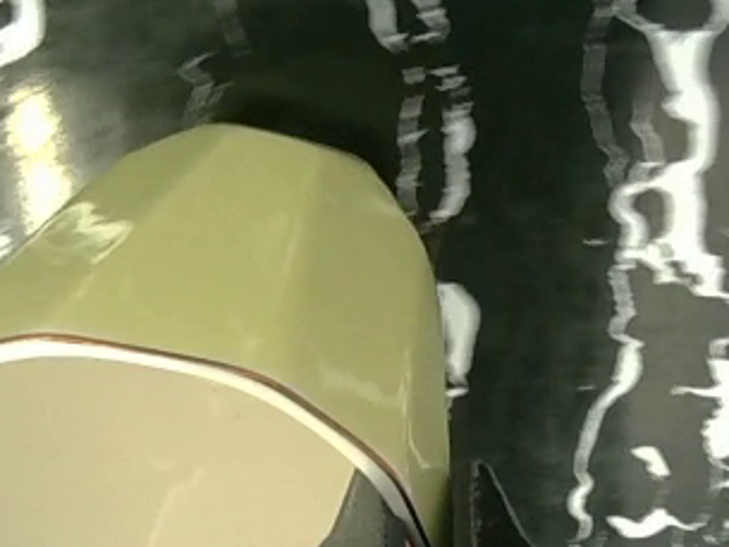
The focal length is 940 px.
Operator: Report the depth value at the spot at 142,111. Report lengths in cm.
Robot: roughly 22.4 cm
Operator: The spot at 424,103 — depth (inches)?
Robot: roughly 8.5 in
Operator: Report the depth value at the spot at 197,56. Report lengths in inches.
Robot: roughly 8.6 in
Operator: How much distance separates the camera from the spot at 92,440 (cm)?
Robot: roughly 16.3 cm
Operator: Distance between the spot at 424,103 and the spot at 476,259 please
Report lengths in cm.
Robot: roughly 3.9 cm
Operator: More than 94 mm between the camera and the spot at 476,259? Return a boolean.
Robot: true
